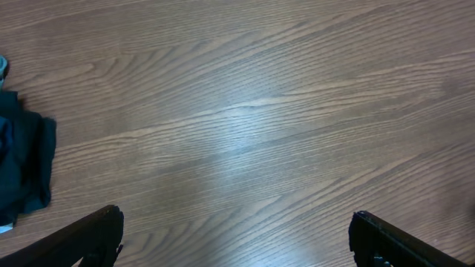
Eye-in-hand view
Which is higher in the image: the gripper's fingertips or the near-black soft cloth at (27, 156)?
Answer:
the near-black soft cloth at (27, 156)
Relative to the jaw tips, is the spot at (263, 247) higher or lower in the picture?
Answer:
lower
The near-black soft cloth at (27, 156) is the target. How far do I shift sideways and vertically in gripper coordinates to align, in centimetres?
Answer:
left: 28; down: 9
